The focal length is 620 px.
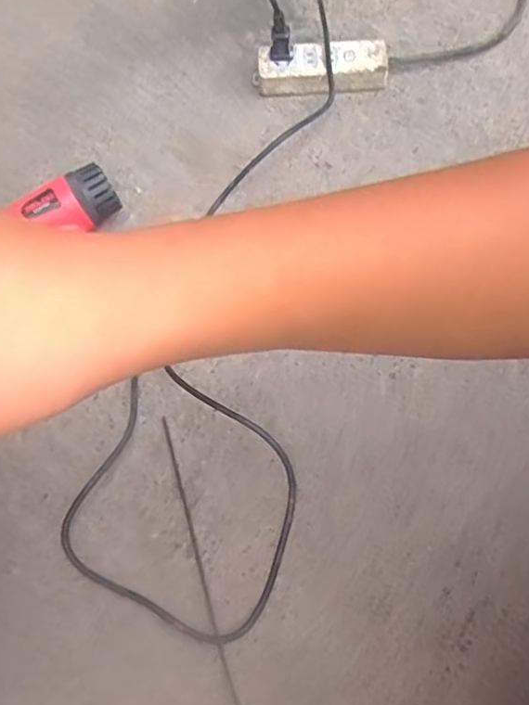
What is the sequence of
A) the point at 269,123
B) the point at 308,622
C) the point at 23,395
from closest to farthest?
the point at 23,395, the point at 308,622, the point at 269,123

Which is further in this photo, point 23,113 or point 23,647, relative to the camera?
point 23,113

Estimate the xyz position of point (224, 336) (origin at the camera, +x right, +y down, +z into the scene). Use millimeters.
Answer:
(-14, -6, 216)

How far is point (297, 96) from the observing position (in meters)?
0.744

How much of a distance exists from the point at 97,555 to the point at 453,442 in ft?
1.119

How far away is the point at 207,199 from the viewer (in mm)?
689

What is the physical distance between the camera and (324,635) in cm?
52.4

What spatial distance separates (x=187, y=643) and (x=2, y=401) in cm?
40.8

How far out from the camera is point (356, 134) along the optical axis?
0.728 metres

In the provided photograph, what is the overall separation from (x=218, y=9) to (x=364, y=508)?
656mm

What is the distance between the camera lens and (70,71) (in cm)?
78.5

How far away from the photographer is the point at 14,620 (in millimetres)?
546

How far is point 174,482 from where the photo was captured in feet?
1.922

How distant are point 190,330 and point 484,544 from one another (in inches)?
17.30

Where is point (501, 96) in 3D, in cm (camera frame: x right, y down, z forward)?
(28.8, -31.1, 74.3)

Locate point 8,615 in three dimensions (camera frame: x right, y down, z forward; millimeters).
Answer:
(-221, 228, 547)

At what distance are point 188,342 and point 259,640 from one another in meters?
0.400

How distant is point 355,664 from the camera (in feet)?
1.684

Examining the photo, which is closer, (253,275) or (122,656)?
(253,275)

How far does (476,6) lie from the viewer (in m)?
0.799

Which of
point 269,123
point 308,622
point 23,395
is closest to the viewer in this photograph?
point 23,395

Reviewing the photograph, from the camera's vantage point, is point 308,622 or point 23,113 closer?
point 308,622

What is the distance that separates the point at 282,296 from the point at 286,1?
0.763 meters
